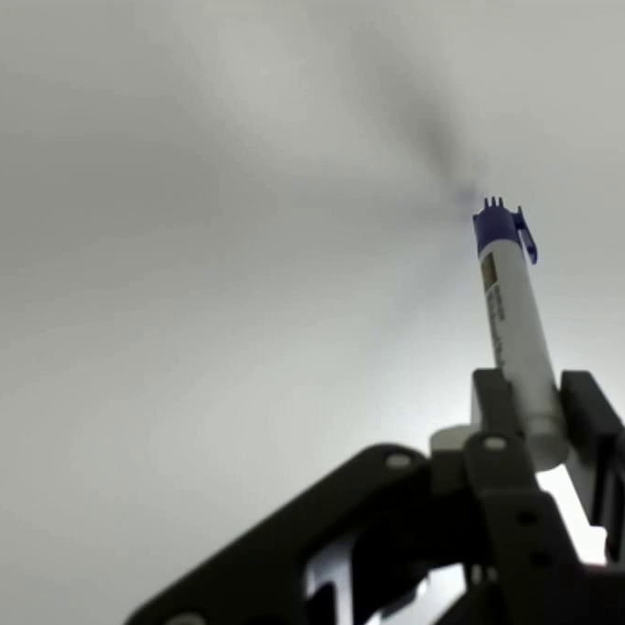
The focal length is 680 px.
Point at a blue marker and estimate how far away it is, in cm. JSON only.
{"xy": [499, 225], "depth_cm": 23.1}
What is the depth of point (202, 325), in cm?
22.7
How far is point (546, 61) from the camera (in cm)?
24.6
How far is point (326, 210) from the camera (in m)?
0.229
